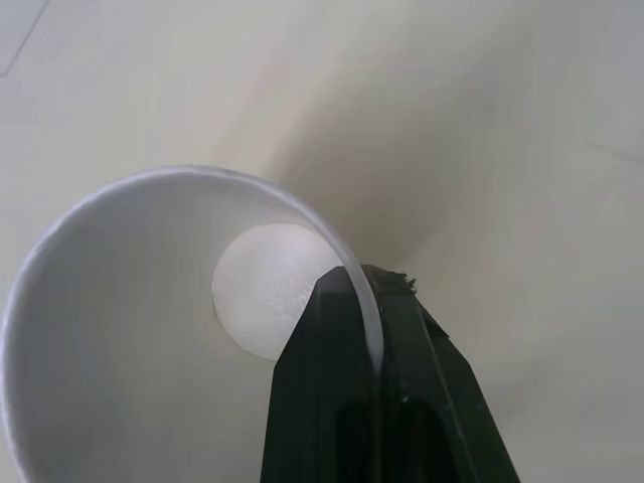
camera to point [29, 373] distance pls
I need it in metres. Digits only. 0.068
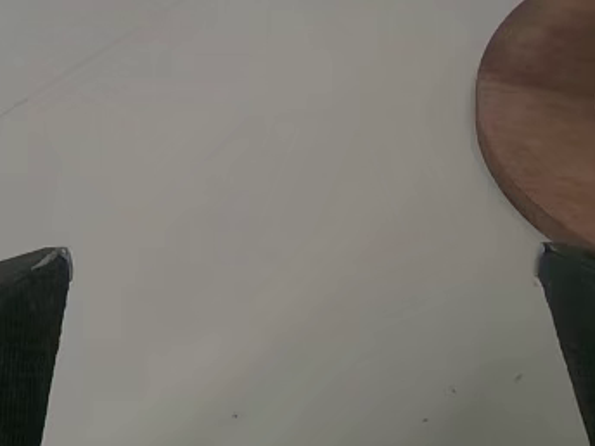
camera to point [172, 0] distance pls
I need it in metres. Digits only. 0.318
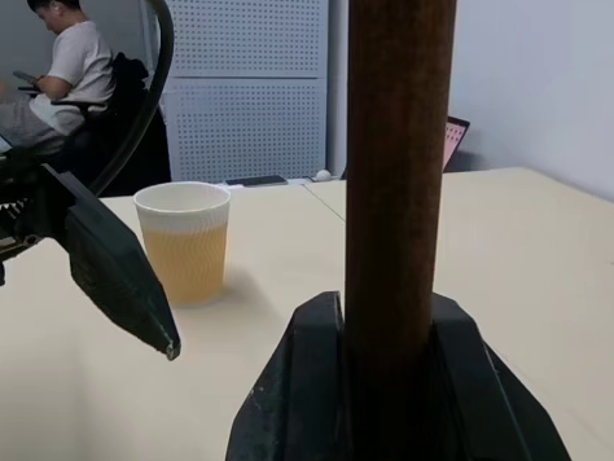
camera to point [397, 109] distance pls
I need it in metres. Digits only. 0.065
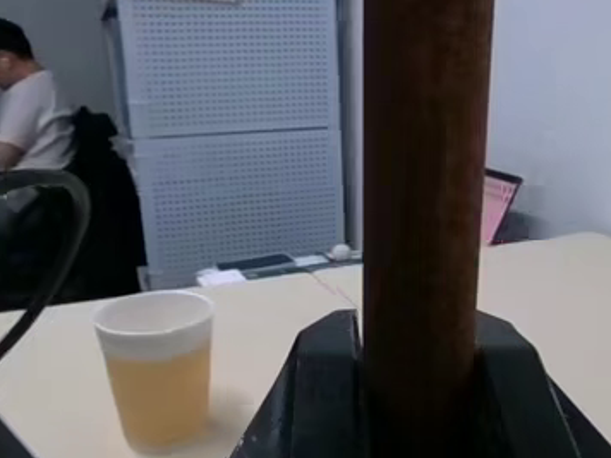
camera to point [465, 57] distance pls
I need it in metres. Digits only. 0.065
